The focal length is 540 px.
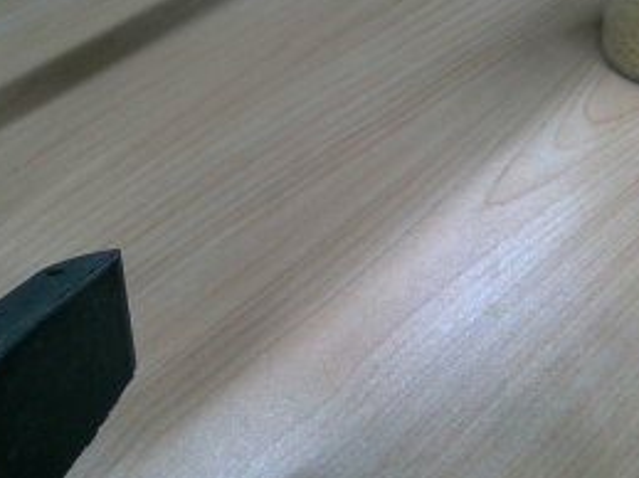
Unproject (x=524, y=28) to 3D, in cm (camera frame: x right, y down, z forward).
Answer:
(7.8, -8.1, 20.2)

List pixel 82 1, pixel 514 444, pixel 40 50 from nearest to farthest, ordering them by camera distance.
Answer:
pixel 514 444 → pixel 40 50 → pixel 82 1

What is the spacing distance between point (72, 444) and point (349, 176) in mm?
117

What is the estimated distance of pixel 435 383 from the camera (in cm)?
12.0

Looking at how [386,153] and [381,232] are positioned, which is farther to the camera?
[386,153]

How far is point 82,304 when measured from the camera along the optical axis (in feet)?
0.244

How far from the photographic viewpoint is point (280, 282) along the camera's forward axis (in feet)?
0.489

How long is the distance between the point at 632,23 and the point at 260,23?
0.159m

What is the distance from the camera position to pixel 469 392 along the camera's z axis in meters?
0.117

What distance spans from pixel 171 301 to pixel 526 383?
96 mm

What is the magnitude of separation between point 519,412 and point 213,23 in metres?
0.230

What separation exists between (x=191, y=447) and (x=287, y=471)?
24 mm

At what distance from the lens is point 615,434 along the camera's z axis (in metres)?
0.104

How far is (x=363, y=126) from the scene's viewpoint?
185mm

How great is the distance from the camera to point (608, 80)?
0.173 metres

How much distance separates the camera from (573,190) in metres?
0.146

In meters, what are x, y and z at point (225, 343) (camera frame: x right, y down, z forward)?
(-0.024, 0.027, 0.140)

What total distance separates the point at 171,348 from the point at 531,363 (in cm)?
9.0

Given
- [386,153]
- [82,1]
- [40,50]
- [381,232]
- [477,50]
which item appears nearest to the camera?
[381,232]

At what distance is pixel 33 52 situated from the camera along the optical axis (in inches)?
11.38

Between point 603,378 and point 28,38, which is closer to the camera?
point 603,378

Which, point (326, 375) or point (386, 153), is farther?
point (386, 153)

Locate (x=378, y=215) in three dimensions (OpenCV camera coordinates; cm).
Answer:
(1.7, -0.7, 15.7)
